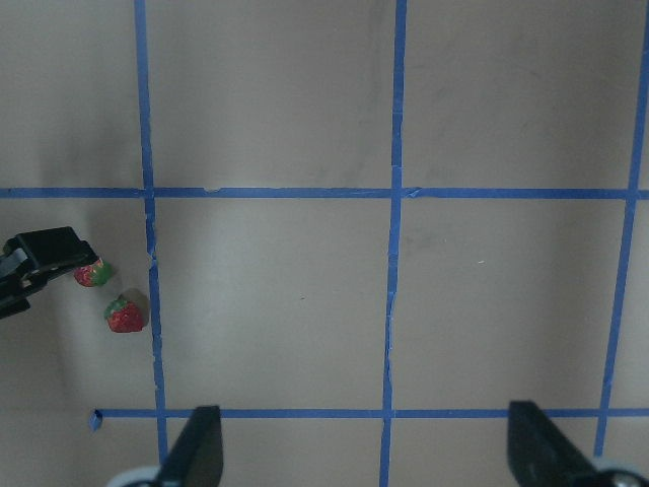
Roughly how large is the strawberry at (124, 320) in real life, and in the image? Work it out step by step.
Physical span ≈ 3.3 cm
Opposite edges: (115, 301), (130, 331)
Span in pixels = √((130 - 115)² + (331 - 301)²) = 34 px
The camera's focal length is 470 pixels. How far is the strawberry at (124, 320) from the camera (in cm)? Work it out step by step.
Distance = focal length · physical span / span in pixels = 470 · 3.3 / 34 = 45.6 cm
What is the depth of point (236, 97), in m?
0.450
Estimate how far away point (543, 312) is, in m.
0.490
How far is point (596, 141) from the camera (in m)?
0.460
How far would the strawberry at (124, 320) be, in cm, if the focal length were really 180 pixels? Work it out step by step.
Distance = focal length · physical span / span in pixels = 180 · 3.3 / 34 = 17.5 cm
